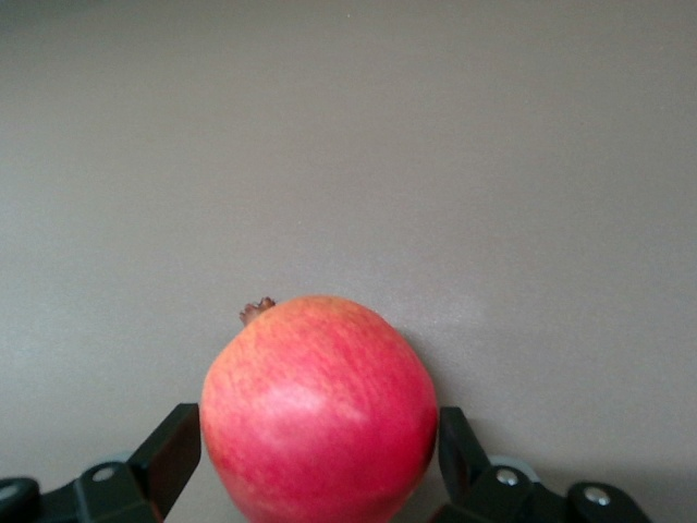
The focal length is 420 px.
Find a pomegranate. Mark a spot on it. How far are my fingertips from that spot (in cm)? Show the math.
Where the fingertips would meet: pixel (323, 416), depth ≈ 16.4 cm
Pomegranate: pixel (320, 408), depth ≈ 11.9 cm
Forward = object depth - fingertip depth = 11.9 - 16.4 = -4.5 cm
Right of the fingertips ≈ 0.2 cm
Down from the fingertips ≈ -1.9 cm
Total distance = √(forward² + right² + down²) = √((-4.5)² + 0.2² + (-1.9)²) = 4.9 cm
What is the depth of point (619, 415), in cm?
15.3
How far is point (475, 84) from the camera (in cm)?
21.3
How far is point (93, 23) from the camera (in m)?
0.330
